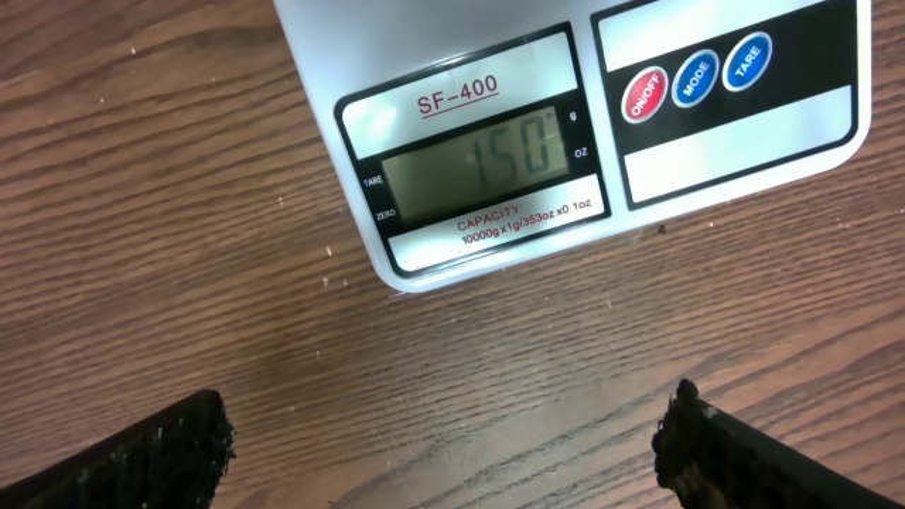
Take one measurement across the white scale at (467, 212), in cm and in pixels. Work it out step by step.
Real size ≈ 15.5 cm
Edges: (325, 145), (859, 145)
Apparent size = 859 − 325 = 534 px
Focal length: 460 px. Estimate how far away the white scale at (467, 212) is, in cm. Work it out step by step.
Depth = focal length × real size / apparent size = 460 × 15.5 / 534 = 13.4 cm
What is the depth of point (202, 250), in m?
0.158
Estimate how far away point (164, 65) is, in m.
0.146
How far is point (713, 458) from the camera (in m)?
0.081
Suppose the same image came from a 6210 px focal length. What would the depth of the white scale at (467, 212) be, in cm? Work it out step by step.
Depth = focal length × real size / apparent size = 6210 × 15.5 / 534 = 180.3 cm
